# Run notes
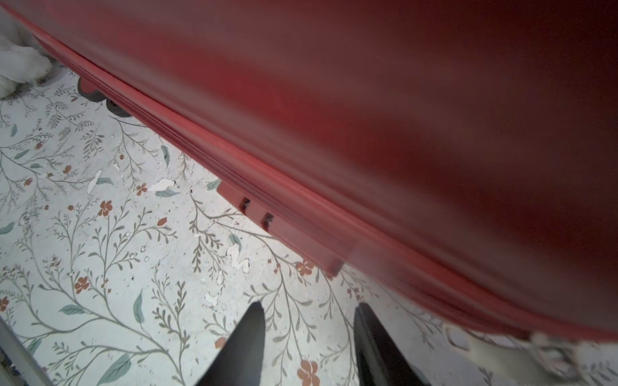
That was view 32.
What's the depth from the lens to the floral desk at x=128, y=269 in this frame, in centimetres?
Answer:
23.5
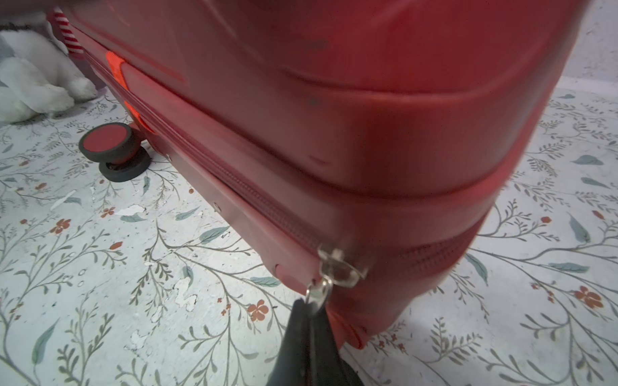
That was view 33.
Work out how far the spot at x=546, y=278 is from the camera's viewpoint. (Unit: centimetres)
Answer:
18.1
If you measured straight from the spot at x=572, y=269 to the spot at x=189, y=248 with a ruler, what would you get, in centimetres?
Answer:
33.3
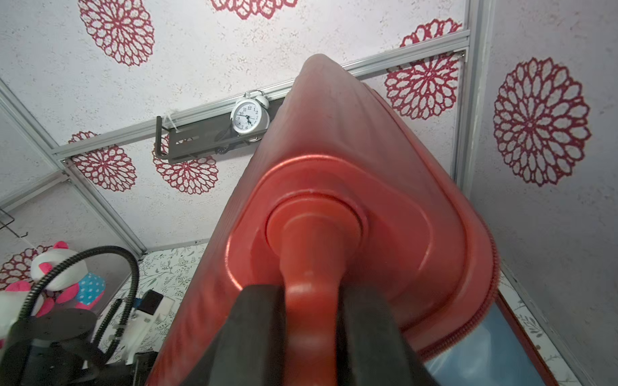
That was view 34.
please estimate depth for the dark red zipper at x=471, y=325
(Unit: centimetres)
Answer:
10.9
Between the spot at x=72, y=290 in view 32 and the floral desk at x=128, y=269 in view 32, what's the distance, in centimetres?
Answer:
6.4
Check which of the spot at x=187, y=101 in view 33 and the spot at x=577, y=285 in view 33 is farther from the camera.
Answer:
spot at x=577, y=285 in view 33
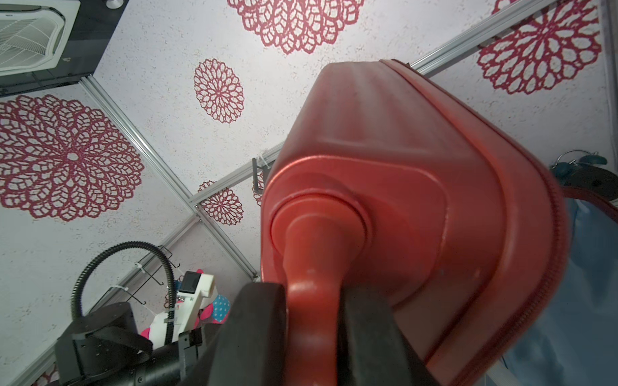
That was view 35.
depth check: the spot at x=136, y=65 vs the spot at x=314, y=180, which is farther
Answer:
spot at x=136, y=65
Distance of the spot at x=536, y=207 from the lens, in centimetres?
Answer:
9.4
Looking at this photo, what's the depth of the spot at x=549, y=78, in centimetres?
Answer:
44.1
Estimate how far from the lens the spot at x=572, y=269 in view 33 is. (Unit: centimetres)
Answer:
18.5
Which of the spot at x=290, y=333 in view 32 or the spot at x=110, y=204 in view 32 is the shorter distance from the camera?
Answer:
spot at x=290, y=333 in view 32
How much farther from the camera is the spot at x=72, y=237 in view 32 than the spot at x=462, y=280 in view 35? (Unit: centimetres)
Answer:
15.6
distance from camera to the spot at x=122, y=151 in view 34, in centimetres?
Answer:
72.1
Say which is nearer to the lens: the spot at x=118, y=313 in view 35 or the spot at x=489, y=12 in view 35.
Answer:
spot at x=118, y=313 in view 35
